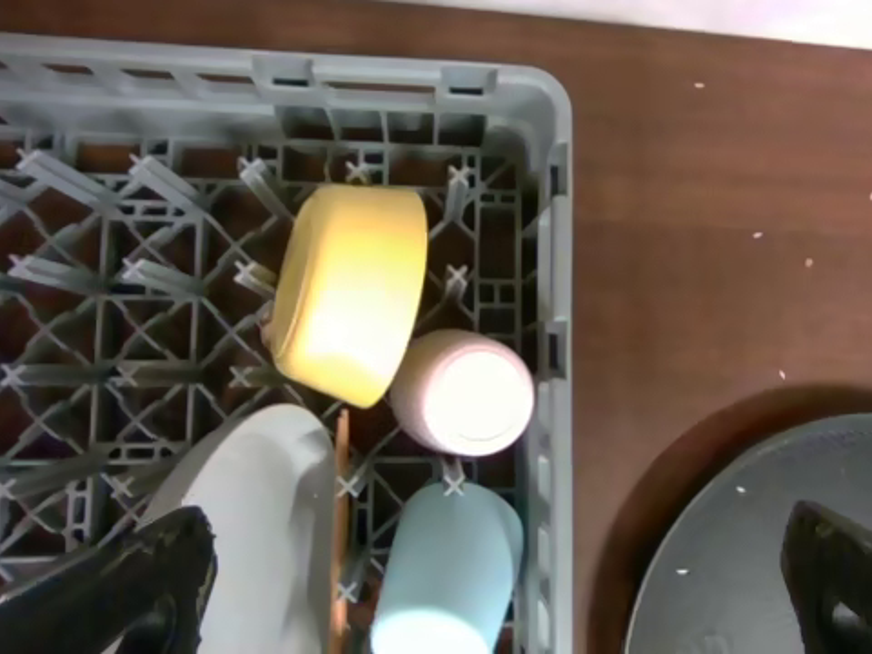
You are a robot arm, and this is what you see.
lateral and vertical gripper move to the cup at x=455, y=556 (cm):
left by 2.3, down by 15.9
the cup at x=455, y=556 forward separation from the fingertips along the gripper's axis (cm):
14.3
